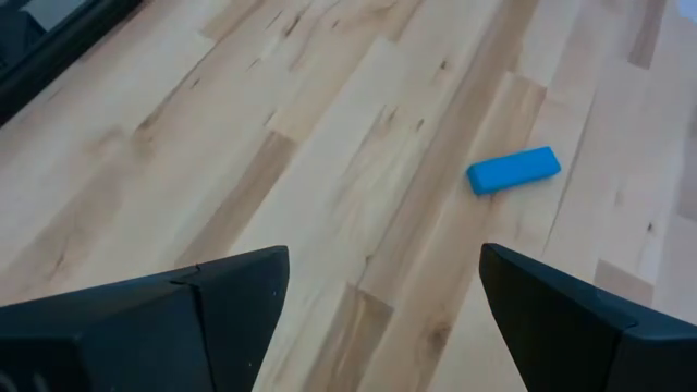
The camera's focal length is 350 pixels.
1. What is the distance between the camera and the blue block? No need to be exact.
29 cm.
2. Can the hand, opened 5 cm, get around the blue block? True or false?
True.
